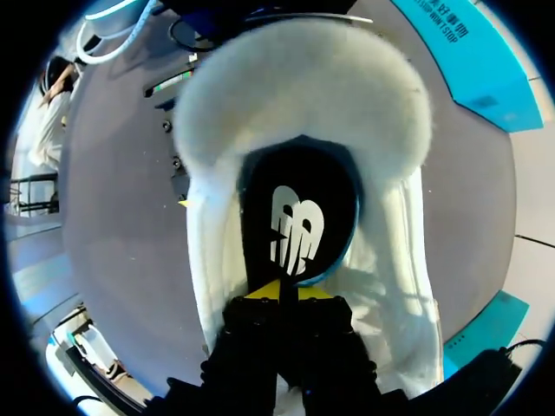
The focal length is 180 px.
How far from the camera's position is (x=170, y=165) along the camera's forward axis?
126mm

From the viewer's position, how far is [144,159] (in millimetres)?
123

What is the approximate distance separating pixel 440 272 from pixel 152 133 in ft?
1.124

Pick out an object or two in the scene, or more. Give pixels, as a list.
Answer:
- black insole (300, 217)
- shoe (381, 252)

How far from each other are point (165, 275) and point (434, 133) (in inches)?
12.06

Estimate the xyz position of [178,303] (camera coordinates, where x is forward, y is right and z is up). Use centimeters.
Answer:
(14.0, -11.0, -8.9)

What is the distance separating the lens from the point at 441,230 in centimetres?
14.8

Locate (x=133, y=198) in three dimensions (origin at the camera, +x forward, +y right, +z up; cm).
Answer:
(12.6, -14.8, 1.4)

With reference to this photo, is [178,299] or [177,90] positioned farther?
[178,299]

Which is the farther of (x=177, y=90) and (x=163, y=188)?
(x=163, y=188)

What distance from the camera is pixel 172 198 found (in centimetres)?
12.9

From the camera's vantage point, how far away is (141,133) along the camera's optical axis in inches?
4.71

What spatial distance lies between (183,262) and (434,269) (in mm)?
259

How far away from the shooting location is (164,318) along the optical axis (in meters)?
0.141

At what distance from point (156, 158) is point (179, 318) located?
159 mm

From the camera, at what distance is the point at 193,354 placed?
0.148m

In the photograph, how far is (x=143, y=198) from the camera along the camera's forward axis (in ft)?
0.416

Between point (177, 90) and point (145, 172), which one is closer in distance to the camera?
point (177, 90)
